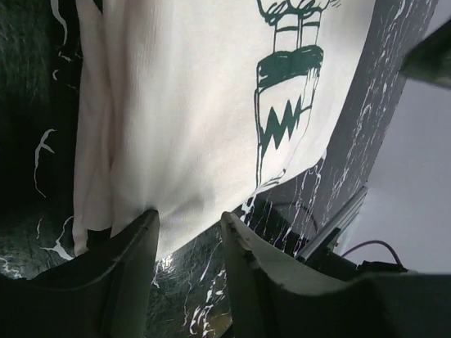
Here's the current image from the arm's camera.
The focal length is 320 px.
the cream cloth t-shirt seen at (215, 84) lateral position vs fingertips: right: 1.3 centimetres
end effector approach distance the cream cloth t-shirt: 3.9 centimetres
